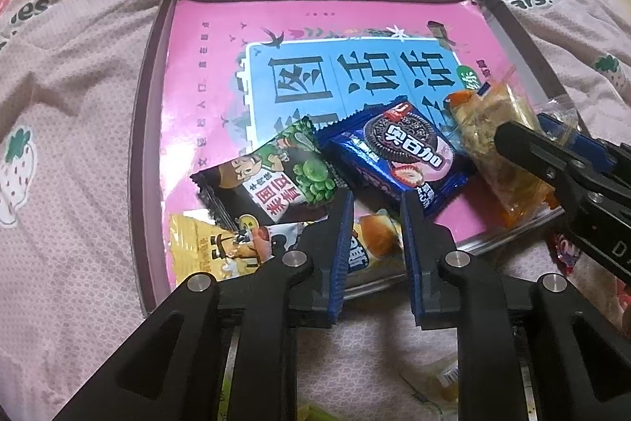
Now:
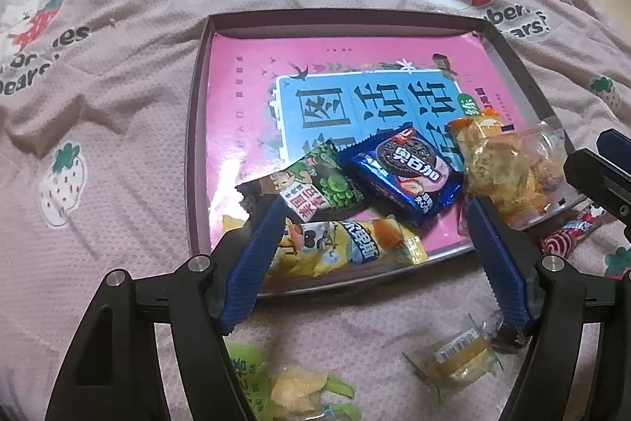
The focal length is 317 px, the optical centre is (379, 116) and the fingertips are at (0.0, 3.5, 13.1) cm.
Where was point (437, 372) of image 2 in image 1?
[440, 395]
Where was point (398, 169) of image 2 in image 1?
[391, 152]
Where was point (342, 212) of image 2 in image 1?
[321, 207]
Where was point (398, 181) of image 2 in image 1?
[392, 167]
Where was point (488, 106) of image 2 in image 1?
[491, 80]
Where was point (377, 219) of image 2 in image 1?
[365, 216]
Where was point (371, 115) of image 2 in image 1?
[357, 88]
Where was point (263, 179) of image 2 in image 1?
[223, 166]
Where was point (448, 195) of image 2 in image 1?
[452, 184]
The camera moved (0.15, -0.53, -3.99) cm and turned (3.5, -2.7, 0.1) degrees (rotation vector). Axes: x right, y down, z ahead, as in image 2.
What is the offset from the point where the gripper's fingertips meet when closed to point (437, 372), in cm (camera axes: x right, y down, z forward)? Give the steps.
In image 1: (440, 395)
Lens distortion: too large to triangulate
Estimated depth ≈ 13.8 cm
Right of the camera ≈ 3.4 cm
Down from the camera ≈ 14.9 cm
Offset = (right, down, depth) - fingertips = (3.4, 14.9, 13.8) - (0.0, 3.5, 13.1) = (3.4, 11.4, 0.7) cm
Would closing now pinch that exact spot? no
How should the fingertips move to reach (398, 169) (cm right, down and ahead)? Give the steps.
In image 1: (391, 152)
Lens distortion: small
Corrected for the turn = (391, 152) rotated by (-3.5, 2.7, -0.1) degrees = (406, 172)
Shift in x = 406 - 398 = 8 px, too small to triangulate
Estimated depth ≈ 19.8 cm
Right of the camera = (x - centre x) * depth / focal length = (398 - 379) * 19.8 / 317 = 1.2 cm
Down from the camera = (y - centre y) * depth / focal length = (169 - 116) * 19.8 / 317 = 3.3 cm
Offset = (right, down, depth) - fingertips = (1.2, 3.3, 19.8) - (0.0, 3.5, 13.1) = (1.2, -0.2, 6.7) cm
Would closing now pinch that exact spot? no
